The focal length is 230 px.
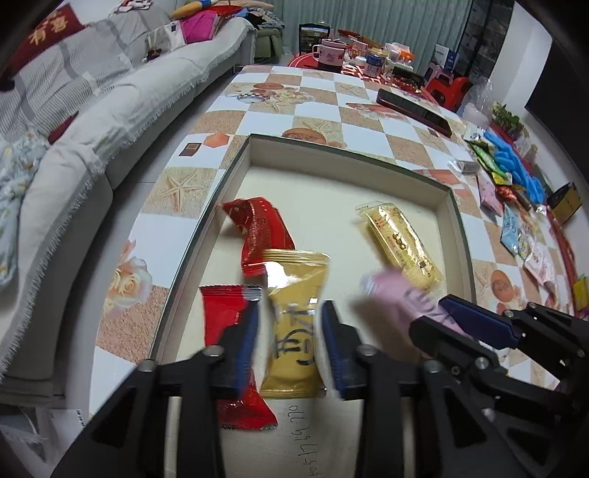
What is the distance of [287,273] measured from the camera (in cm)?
12.5

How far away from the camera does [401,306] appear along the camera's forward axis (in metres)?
0.114

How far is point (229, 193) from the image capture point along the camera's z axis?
172 mm

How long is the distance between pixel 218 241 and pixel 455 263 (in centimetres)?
20.0

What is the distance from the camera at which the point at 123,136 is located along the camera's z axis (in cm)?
58.3

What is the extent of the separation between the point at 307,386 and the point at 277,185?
0.163 m

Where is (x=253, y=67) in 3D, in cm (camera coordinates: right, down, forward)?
(-7.8, -40.1, 36.7)

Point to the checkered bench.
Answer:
[320,92]

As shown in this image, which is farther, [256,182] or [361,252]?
[256,182]

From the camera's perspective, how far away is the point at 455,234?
0.164 metres

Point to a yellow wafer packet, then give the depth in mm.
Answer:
(399, 246), 160 mm

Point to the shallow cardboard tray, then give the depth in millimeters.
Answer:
(331, 154), 187 millimeters

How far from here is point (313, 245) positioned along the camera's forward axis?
0.562ft

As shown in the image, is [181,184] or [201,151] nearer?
[181,184]

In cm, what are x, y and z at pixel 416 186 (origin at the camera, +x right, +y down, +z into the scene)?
(12.4, -6.3, 18.8)

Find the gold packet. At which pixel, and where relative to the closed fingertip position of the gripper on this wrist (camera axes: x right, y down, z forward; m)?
(294,331), offset (0.003, 0.007, -0.018)

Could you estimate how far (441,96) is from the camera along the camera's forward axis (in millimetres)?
1623

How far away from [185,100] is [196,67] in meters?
0.216

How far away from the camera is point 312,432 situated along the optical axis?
0.106 metres

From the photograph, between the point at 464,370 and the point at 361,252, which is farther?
the point at 361,252

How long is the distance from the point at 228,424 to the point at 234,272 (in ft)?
0.339
